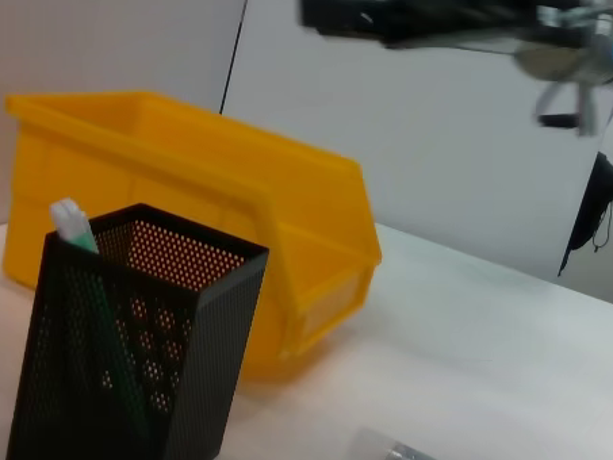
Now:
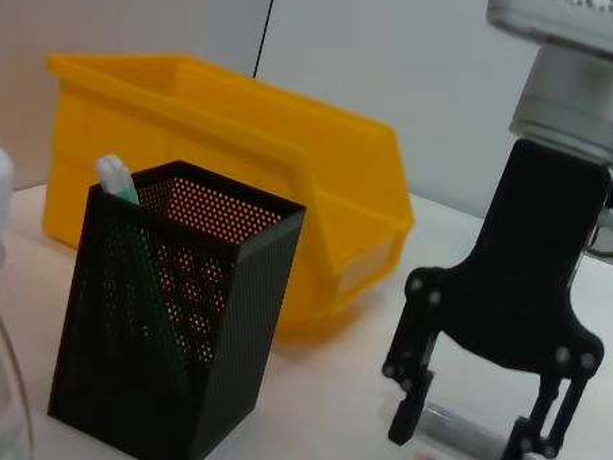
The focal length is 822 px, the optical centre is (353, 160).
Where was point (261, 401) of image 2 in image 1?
[226, 447]
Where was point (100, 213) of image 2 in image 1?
[56, 261]
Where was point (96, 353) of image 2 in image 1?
[54, 405]
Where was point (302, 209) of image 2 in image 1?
[265, 250]
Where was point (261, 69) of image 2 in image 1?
[228, 103]
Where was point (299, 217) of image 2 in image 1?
[262, 259]
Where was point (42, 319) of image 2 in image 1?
[0, 367]
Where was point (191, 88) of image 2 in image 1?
[155, 125]
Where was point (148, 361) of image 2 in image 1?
[107, 412]
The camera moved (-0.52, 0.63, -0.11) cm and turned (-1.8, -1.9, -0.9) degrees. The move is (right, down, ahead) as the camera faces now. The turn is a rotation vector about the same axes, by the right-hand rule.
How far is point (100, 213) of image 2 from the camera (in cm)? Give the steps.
In image 1: (56, 261)
Lens distortion: small
Corrected for the turn = (56, 261) rotated by (1.8, 1.9, 0.9) degrees = (86, 229)
Shift in y = 229 - 213 = 16 px
Pixels from centre = 229 - 160 = 69 px
Depth = (focal length × move down - pixels from centre × move ahead) / shift = (822 × 0.63 - 69 × (-0.11)) / 16 = (517.86 - (-7.59)) / 16 = 525.45 / 16 = 32.8 cm
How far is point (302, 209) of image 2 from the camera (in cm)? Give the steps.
In image 1: (265, 250)
Lens distortion: small
Corrected for the turn = (265, 250) rotated by (1.8, 1.9, 0.9) degrees = (292, 223)
Shift in y = 223 - 209 = 14 px
Pixels from centre = 223 - 160 = 63 px
Depth = (focal length × move down - pixels from centre × move ahead) / shift = (822 × 0.63 - 63 × (-0.11)) / 14 = (517.86 - (-6.93)) / 14 = 524.79 / 14 = 37.5 cm
